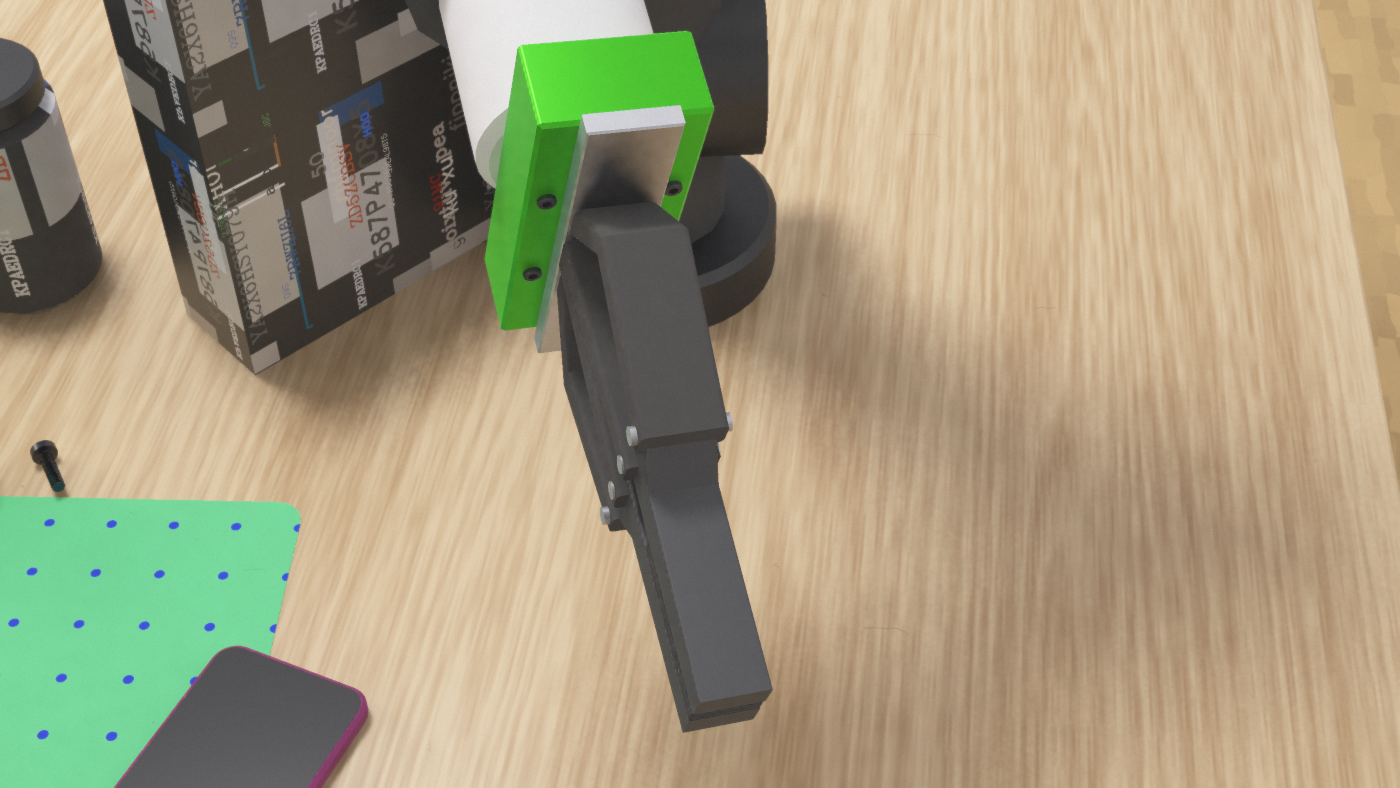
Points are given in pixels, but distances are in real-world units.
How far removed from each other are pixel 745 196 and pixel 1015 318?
14.3 cm

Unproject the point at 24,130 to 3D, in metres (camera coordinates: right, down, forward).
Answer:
(-0.302, -0.118, 0.829)

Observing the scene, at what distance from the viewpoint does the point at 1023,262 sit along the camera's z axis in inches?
36.33

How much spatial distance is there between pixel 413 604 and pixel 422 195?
0.21 meters

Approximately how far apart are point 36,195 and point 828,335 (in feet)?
1.22

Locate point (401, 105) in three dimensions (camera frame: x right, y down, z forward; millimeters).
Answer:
(-135, -131, 840)

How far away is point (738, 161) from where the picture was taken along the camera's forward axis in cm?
92.3

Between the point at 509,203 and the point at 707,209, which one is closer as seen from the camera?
the point at 509,203

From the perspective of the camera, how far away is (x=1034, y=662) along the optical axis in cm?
75.1

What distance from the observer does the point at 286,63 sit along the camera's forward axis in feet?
2.55

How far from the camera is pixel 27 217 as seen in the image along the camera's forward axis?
85.2cm

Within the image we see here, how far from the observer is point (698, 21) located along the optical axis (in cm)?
78.4

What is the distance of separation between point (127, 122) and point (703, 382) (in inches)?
26.34

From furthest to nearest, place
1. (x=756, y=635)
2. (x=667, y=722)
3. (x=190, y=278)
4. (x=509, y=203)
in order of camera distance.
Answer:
(x=190, y=278) → (x=667, y=722) → (x=509, y=203) → (x=756, y=635)

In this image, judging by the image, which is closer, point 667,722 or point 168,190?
point 667,722

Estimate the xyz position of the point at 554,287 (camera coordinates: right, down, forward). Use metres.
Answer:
(-0.038, -0.028, 0.484)

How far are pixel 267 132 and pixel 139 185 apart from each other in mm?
203

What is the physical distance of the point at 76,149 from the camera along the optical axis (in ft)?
3.23

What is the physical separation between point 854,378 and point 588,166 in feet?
1.45

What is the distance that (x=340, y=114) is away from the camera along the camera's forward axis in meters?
0.82

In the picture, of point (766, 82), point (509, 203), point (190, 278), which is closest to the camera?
point (509, 203)

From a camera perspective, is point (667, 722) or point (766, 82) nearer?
point (667, 722)

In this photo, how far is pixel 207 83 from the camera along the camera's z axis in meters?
0.76
